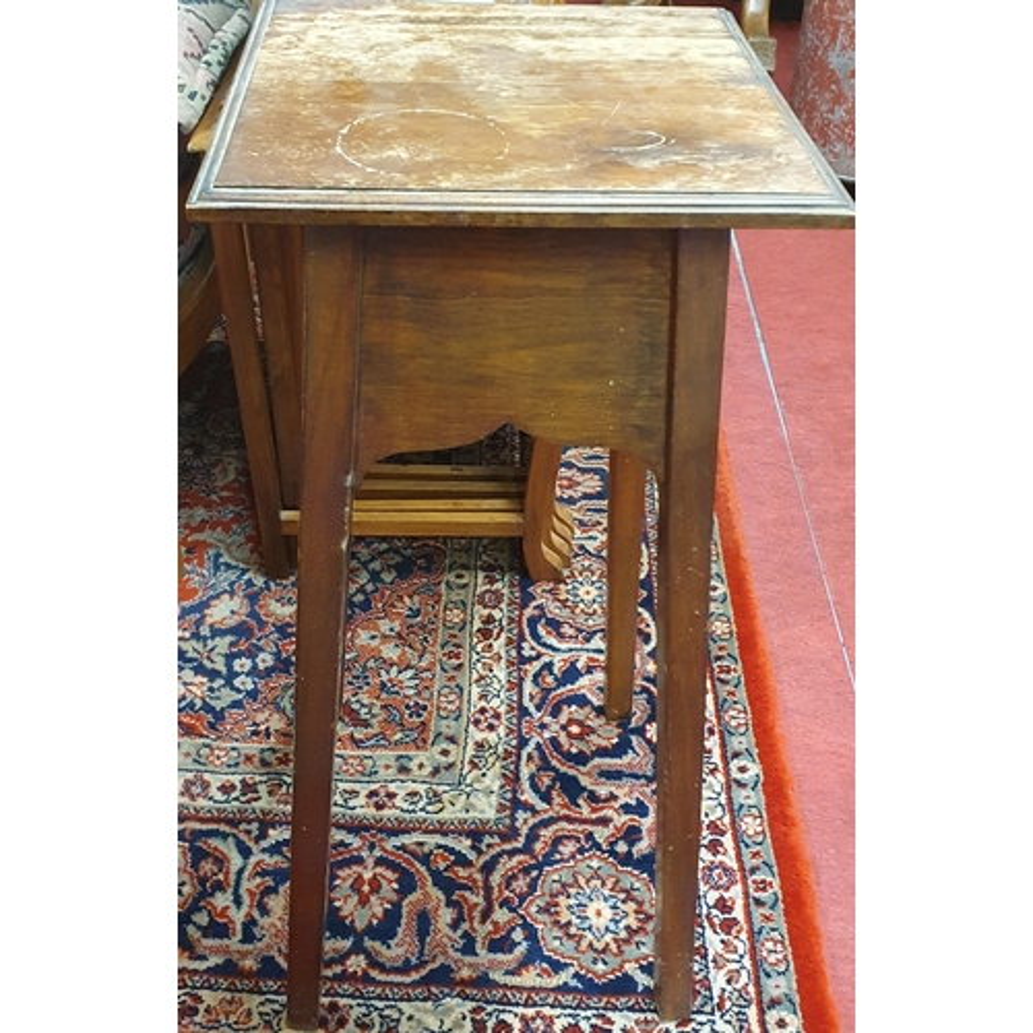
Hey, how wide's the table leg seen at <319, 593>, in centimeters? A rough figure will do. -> 3 cm
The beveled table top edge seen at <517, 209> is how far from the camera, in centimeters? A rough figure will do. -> 130 cm
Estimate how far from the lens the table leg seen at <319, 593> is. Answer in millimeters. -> 1479 mm
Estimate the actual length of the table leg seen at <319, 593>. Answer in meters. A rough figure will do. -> 0.60 m
